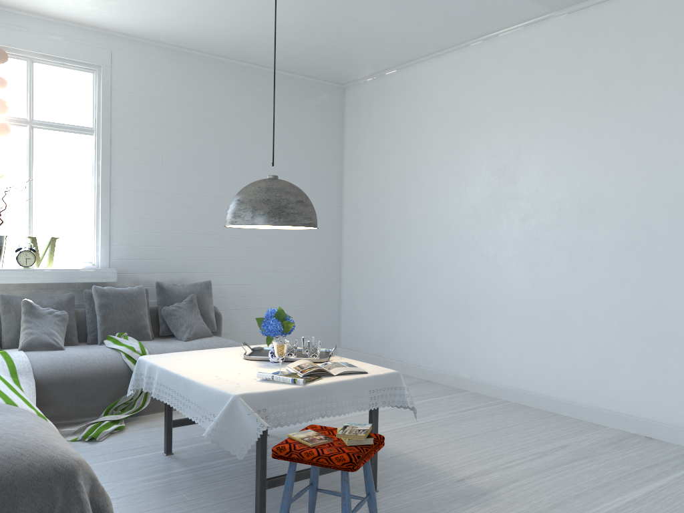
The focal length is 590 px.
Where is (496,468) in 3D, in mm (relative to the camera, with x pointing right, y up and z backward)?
(1043, -1358, -3996)

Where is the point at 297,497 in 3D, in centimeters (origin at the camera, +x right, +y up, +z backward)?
(-21, -110, -282)

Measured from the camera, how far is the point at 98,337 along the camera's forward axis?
5537mm

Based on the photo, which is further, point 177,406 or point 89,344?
point 89,344

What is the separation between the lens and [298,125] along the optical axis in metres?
7.60

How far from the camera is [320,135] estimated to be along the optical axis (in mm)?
7812

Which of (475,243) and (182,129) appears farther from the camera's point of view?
(182,129)

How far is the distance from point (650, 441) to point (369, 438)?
121 inches

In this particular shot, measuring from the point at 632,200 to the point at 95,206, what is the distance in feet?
16.8

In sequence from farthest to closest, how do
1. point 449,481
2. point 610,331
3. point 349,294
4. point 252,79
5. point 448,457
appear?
point 349,294 > point 252,79 > point 610,331 > point 448,457 > point 449,481

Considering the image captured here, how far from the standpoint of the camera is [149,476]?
3.74 metres

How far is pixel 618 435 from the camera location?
15.7ft

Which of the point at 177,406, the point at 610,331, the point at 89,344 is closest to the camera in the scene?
the point at 177,406

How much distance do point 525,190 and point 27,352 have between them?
4.71 m

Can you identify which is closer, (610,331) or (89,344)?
(610,331)

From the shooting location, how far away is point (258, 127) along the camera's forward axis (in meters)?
7.25

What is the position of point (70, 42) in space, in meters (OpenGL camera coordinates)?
(-2.71, 2.25, -5.92)

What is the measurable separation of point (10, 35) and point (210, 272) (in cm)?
306

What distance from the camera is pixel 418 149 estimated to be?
6.87 metres

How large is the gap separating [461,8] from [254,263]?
3682mm

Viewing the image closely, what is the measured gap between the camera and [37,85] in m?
5.83

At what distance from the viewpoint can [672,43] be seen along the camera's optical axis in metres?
4.64

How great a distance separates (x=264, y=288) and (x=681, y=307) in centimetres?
455
